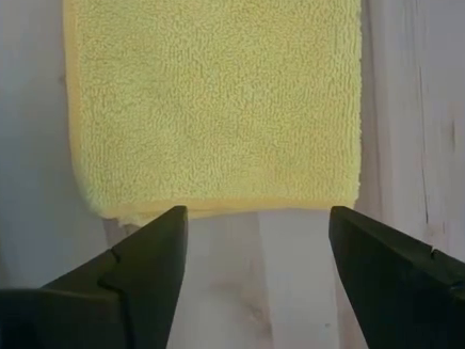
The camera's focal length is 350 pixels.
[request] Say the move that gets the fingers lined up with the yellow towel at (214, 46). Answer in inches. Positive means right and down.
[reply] -0.7, -1.8
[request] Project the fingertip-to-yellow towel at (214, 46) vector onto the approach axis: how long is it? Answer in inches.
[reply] 3.8
